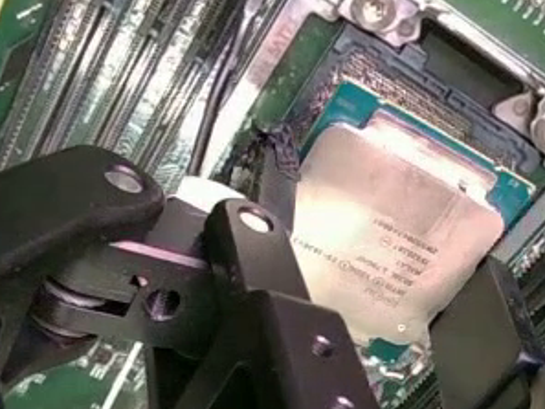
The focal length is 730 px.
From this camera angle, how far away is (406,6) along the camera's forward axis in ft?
0.484

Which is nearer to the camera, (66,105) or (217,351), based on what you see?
(217,351)

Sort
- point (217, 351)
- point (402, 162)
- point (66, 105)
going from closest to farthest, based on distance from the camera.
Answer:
1. point (217, 351)
2. point (402, 162)
3. point (66, 105)

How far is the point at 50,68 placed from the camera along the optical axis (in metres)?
0.159

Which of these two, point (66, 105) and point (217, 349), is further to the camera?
point (66, 105)

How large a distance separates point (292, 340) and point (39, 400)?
14.9cm

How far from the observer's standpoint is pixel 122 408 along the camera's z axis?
207 mm

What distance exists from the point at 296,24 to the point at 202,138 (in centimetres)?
3.1

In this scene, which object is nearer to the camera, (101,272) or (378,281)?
(101,272)

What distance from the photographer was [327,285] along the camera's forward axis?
0.496 feet

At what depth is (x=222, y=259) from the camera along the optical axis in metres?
0.104

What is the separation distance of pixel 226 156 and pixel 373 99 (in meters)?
0.036

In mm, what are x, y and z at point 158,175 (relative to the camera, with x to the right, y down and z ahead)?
(-26, -6, 170)

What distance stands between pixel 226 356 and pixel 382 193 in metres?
0.062

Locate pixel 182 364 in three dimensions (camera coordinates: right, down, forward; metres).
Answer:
(-0.014, 0.025, 0.111)

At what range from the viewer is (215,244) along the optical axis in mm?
109

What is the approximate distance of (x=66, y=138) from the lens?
0.167 meters

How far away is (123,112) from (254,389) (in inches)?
3.75

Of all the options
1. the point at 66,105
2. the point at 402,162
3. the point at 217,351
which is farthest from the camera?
the point at 66,105

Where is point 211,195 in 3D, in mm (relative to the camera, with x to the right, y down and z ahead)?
(-10, -1, 125)

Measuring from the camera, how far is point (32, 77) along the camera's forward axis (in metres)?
0.159

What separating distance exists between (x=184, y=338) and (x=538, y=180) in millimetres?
96

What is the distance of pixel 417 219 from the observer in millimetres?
144
